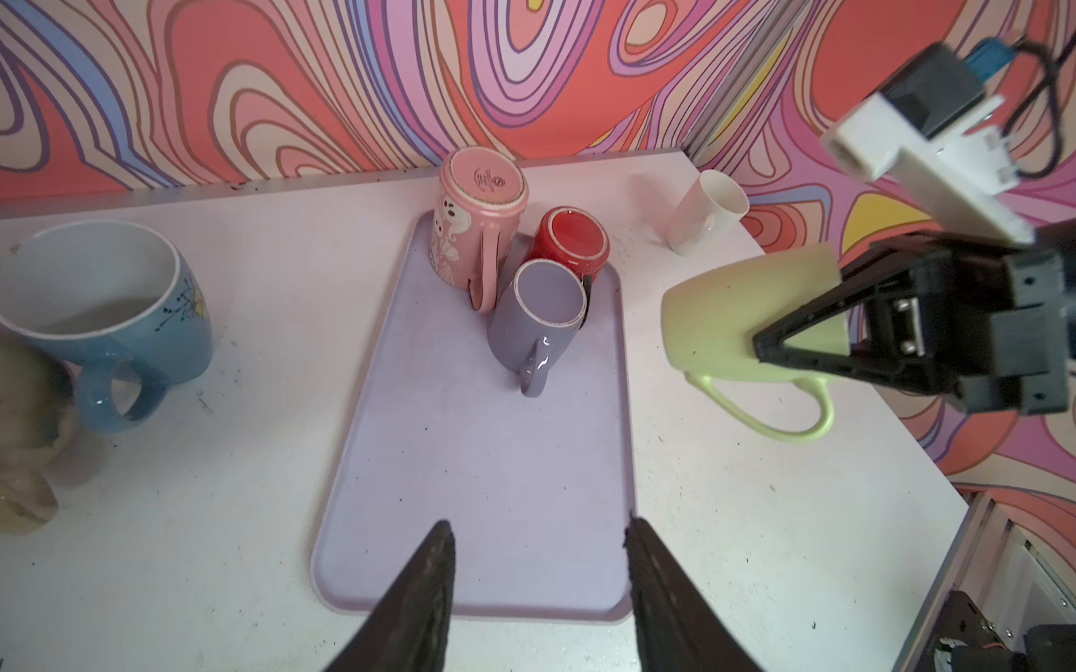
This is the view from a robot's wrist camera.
Prompt: To bring the white cup to the pink mug near x=479, y=233, should the robot move it toward the left or the right side of the image?
a. right b. left
Response: b.

Prompt: Toward the lavender mug near x=539, y=314: must the white cup shift left or right in the frame?
a. right b. left
Response: b.

Prompt: Can you tell me if the white cup is narrow enough for a gripper that opens to 3.1 centimeters?
a. Yes b. No
Response: b.

